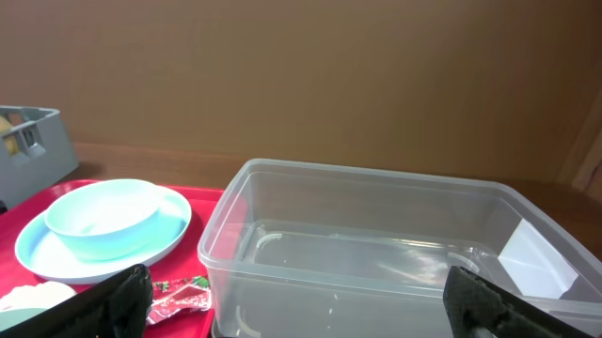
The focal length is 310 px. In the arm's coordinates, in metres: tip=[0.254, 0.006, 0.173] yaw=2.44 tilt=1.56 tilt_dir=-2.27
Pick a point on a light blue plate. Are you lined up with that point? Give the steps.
Light blue plate: pixel (44, 256)
Where the gripper would land if lowered vertically: below the image
Error right in the image ≈ -0.264 m
Error up in the image ≈ 0.180 m
Image right, in the arm's axes = (cos(yaw), sin(yaw)) = (cos(2.44), sin(2.44)) = (-0.764, 0.645)
Image up, in the arm's axes = (-sin(yaw), cos(yaw)) = (-0.645, -0.764)
Move = error right * image right + error up * image up = -0.264 * (-0.764, 0.645) + 0.180 * (-0.645, -0.764) = (0.086, -0.308) m
New position = tip + move = (0.254, 0.006) + (0.086, -0.308) = (0.340, -0.302) m
Length of the move = sqrt(0.086^2 + (-0.308)^2) = 0.320 m
Lined up (within 0.02 m)? 0.320 >= 0.02, so no
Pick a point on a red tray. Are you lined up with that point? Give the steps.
Red tray: pixel (181, 266)
Where the gripper would land if lowered vertically: below the image
Error right in the image ≈ -0.117 m
Error up in the image ≈ 0.185 m
Image right, in the arm's axes = (cos(yaw), sin(yaw)) = (cos(2.44), sin(2.44)) = (-0.764, 0.645)
Image up, in the arm's axes = (-sin(yaw), cos(yaw)) = (-0.645, -0.764)
Move = error right * image right + error up * image up = -0.117 * (-0.764, 0.645) + 0.185 * (-0.645, -0.764) = (-0.030, -0.217) m
New position = tip + move = (0.254, 0.006) + (-0.030, -0.217) = (0.224, -0.211) m
Length of the move = sqrt((-0.030)^2 + (-0.217)^2) = 0.219 m
Lined up (within 0.02 m)? 0.219 >= 0.02, so no
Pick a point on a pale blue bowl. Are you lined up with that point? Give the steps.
Pale blue bowl: pixel (101, 219)
Where the gripper would land if lowered vertically: below the image
Error right in the image ≈ -0.249 m
Error up in the image ≈ 0.257 m
Image right, in the arm's axes = (cos(yaw), sin(yaw)) = (cos(2.44), sin(2.44)) = (-0.764, 0.645)
Image up, in the arm's axes = (-sin(yaw), cos(yaw)) = (-0.645, -0.764)
Move = error right * image right + error up * image up = -0.249 * (-0.764, 0.645) + 0.257 * (-0.645, -0.764) = (0.024, -0.357) m
New position = tip + move = (0.254, 0.006) + (0.024, -0.357) = (0.278, -0.351) m
Length of the move = sqrt(0.024^2 + (-0.357)^2) = 0.358 m
Lined up (within 0.02 m)? 0.358 >= 0.02, so no
